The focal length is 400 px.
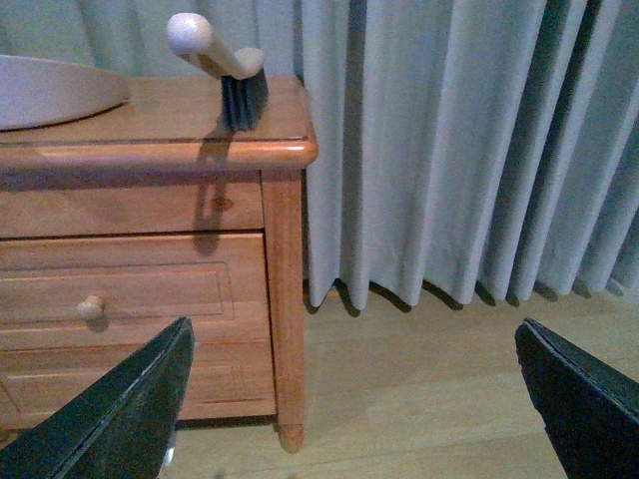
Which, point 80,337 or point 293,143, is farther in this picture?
point 80,337

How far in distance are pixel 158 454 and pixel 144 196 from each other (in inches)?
13.40

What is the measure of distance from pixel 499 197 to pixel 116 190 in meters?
0.74

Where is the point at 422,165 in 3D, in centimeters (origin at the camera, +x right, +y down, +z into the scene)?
(19.9, -15.3, 76.2)

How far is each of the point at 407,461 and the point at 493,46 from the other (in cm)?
71.2

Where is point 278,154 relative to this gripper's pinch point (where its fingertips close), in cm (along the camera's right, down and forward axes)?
(-4.5, -10.4, 25.6)

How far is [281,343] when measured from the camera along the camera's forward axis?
491mm

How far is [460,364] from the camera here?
0.82 meters

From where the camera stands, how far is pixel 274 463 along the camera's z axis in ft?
2.02

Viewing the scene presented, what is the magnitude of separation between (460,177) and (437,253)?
186 mm

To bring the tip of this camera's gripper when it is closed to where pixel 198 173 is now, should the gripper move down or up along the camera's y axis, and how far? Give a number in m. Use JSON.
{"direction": "up", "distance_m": 0.090}

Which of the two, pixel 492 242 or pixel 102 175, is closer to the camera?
pixel 102 175

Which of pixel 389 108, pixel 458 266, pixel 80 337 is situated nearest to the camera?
pixel 80 337

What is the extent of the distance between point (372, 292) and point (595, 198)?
534mm

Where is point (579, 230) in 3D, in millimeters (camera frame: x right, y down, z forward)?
(567, -32, 858)

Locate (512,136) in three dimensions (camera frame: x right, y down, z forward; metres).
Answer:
(0.376, -0.211, 0.769)

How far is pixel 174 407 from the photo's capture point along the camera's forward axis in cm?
9.0

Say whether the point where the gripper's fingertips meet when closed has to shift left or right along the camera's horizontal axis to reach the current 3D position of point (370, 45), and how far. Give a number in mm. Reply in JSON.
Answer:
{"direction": "right", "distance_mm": 74}

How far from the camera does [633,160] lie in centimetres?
79.7

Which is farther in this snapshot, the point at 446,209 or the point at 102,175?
the point at 446,209

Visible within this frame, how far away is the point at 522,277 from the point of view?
0.91m

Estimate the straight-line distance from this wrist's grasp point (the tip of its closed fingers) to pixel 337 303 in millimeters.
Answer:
912

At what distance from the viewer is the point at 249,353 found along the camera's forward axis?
50.0 cm

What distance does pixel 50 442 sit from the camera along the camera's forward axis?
62 mm

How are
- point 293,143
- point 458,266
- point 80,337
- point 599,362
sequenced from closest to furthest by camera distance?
1. point 599,362
2. point 293,143
3. point 80,337
4. point 458,266

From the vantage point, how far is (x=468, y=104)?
0.73 m

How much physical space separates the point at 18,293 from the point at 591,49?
0.91 meters
